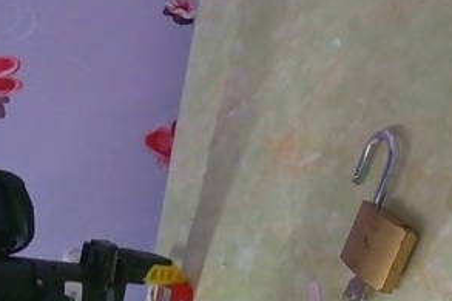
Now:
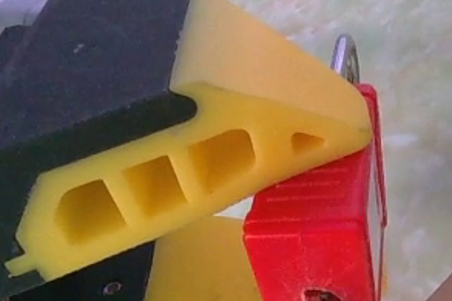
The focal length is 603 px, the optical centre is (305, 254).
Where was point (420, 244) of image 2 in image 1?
[336, 222]
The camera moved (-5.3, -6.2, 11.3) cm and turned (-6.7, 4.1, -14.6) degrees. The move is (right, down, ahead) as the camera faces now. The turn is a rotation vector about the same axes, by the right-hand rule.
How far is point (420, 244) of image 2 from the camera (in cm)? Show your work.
Match in image 1: (336, 222)
Lens distortion: small
Corrected for the turn = (336, 222) rotated by (6.7, -4.1, 14.6) degrees = (310, 155)
Shift in x = 310 - 420 = -110 px
Pixels from centre = 310 - 305 = 5 px
Depth = (focal length × move right - pixels from centre × move ahead) / shift = (603 × (-5.3) - 5 × 11.3) / (-110) = (-3195.9 - 56.5) / (-110) = -3252.4 / (-110) = 29.6 cm
